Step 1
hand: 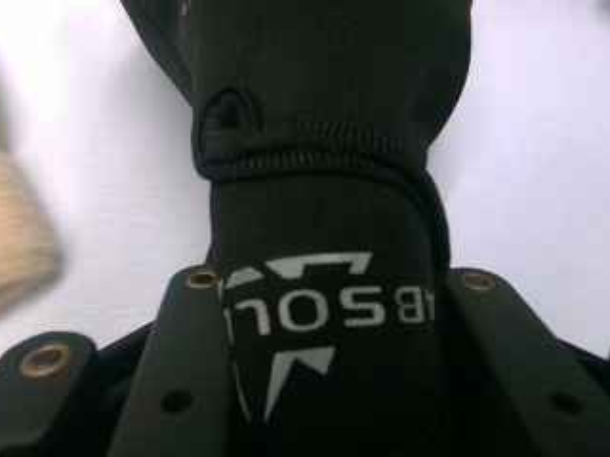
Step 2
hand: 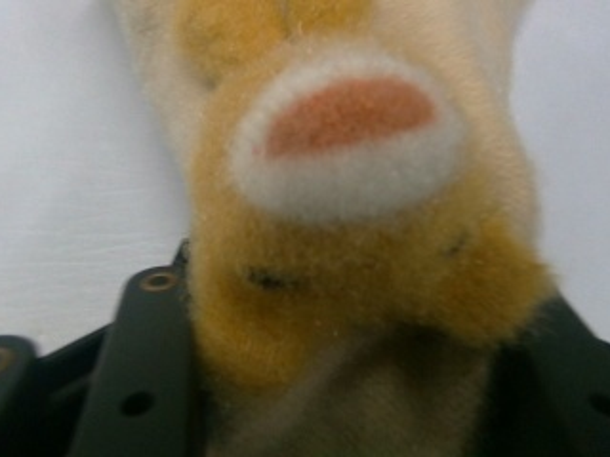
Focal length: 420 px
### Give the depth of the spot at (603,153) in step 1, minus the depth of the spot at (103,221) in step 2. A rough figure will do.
5 cm

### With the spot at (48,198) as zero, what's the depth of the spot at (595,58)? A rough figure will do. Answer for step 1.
3 cm

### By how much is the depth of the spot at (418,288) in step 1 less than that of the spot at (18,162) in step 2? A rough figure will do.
4 cm

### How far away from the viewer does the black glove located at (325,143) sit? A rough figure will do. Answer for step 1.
7 cm

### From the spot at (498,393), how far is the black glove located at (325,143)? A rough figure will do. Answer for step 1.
5 cm

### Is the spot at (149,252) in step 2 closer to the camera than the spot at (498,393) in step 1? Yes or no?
no

